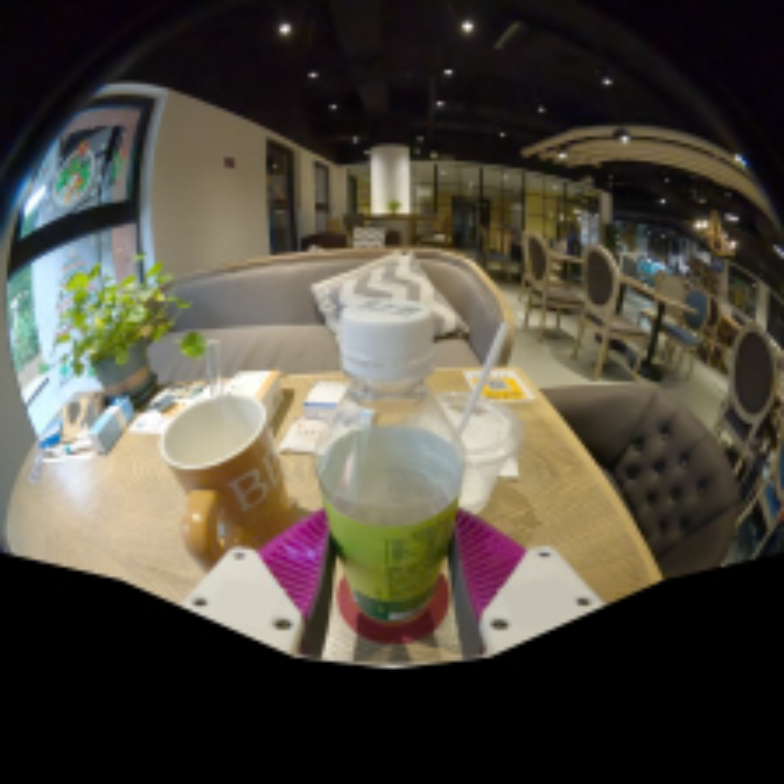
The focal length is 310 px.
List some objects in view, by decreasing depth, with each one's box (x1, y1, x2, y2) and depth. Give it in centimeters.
patterned throw pillow: [354, 228, 385, 248]; 350.6 cm
upholstered dining chair: [525, 234, 584, 340]; 244.3 cm
upholstered dining chair: [570, 245, 651, 378]; 177.2 cm
gray sofa: [150, 248, 514, 382]; 134.8 cm
patterned throw pillow: [312, 252, 469, 336]; 115.4 cm
yellow card: [466, 371, 536, 402]; 48.6 cm
orange mug: [161, 396, 294, 567]; 22.9 cm
clear plastic cup: [438, 392, 522, 514]; 21.6 cm
red round coaster: [340, 578, 448, 644]; 17.5 cm

